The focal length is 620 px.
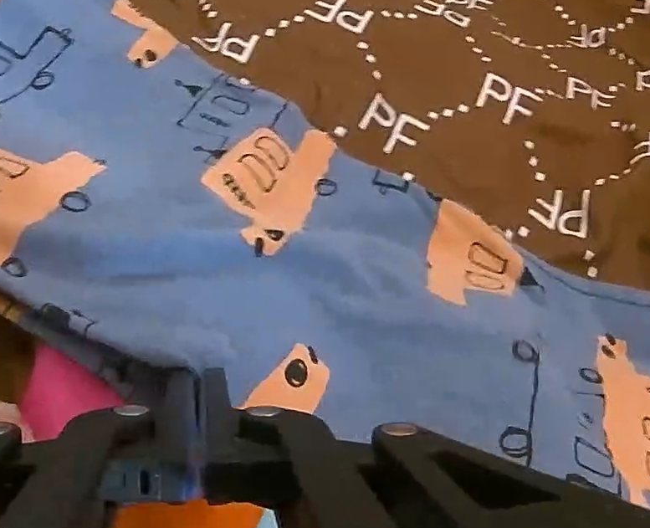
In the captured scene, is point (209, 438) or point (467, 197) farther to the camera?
point (467, 197)

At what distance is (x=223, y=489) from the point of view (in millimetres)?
100

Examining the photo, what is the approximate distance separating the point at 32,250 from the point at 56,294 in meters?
0.02

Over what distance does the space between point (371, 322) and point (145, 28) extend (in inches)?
7.59

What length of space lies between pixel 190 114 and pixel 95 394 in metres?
0.15

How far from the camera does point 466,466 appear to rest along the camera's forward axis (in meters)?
0.08

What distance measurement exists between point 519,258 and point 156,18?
22.9 cm

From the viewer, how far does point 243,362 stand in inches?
7.05

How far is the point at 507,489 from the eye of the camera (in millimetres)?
77

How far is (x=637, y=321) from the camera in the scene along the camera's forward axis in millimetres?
250

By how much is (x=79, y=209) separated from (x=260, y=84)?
0.455 ft

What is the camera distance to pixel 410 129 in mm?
314

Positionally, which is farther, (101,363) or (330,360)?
(330,360)

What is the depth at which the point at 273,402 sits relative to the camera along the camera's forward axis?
0.576 feet

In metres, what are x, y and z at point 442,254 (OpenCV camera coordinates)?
(0.050, -0.004, 0.261)

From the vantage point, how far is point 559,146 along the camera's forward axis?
322 millimetres

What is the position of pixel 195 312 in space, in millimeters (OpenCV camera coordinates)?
(-38, 15, 184)

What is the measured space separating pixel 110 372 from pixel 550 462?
0.435ft

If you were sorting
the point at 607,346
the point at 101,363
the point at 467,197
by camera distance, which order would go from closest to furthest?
1. the point at 101,363
2. the point at 607,346
3. the point at 467,197

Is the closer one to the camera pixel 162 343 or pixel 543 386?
pixel 162 343

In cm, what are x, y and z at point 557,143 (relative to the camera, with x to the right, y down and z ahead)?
(13.0, -6.3, 32.2)

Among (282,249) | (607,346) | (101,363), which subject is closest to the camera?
(101,363)

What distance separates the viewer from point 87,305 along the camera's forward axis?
0.17m
